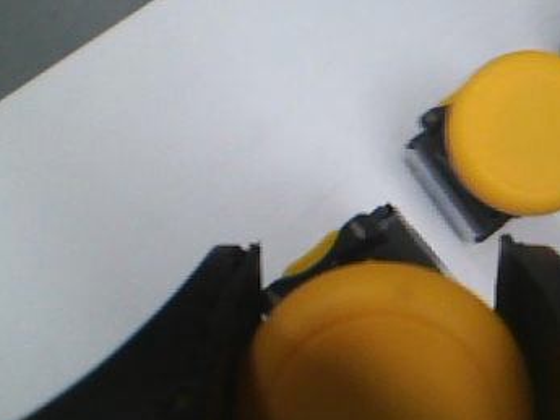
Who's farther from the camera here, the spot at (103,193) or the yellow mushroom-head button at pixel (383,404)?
the spot at (103,193)
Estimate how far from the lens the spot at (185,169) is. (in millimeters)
roughly 252 mm
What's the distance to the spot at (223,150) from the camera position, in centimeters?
roughly 25.2 cm
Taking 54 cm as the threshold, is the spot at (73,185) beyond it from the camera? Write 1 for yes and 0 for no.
0
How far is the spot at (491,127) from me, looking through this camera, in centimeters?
roughly 17.3 cm
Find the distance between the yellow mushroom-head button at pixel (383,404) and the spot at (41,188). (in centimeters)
roughly 17.6 cm
